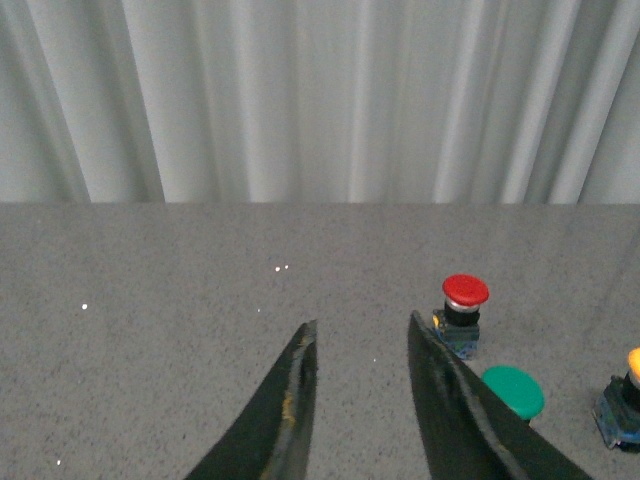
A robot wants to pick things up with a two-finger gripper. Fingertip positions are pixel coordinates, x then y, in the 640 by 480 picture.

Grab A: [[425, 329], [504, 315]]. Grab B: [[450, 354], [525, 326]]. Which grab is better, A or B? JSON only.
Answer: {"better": "A", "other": "misses"}

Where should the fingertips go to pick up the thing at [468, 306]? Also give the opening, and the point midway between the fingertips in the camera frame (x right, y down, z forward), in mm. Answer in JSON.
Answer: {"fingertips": [[426, 305], [495, 322]], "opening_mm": 59, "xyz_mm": [124, 60, 353]}

